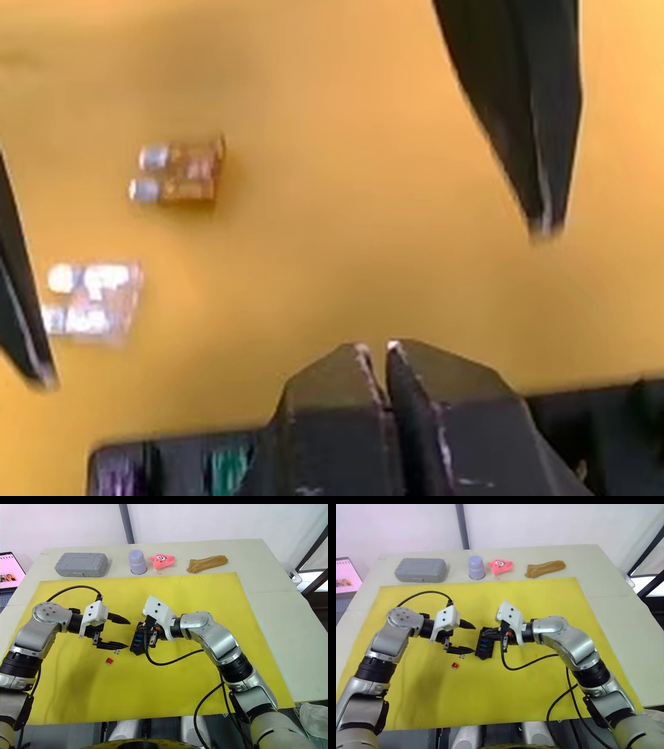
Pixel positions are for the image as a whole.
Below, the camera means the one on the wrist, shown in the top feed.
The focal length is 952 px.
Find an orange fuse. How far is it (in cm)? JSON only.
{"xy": [180, 170], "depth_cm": 19.5}
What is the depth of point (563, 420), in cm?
13.6
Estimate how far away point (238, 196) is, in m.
0.192
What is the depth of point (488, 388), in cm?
8.1
